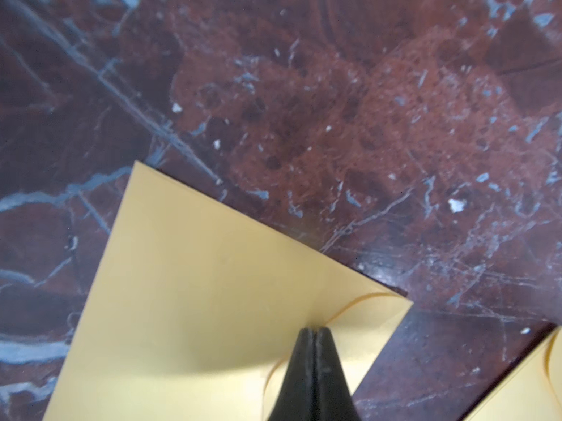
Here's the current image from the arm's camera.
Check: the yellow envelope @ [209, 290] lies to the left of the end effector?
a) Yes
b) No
a)
